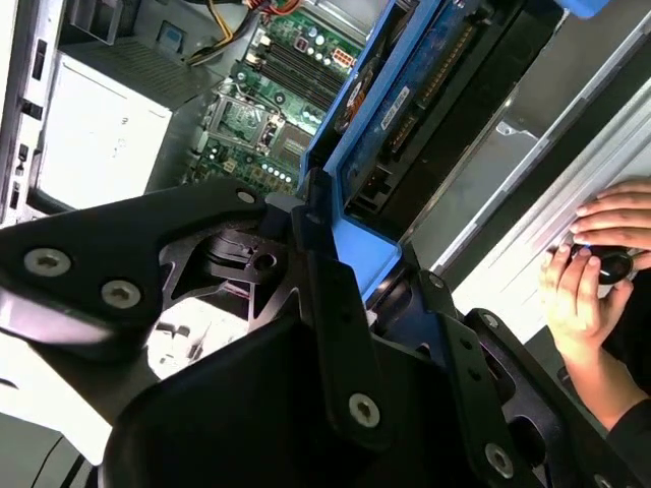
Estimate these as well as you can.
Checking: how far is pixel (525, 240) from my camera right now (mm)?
~508 mm
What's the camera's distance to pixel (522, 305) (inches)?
~22 in
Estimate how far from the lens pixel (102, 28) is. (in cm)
~26 cm
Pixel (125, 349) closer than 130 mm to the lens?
Yes
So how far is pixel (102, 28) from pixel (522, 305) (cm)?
~56 cm
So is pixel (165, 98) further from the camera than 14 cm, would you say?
Yes
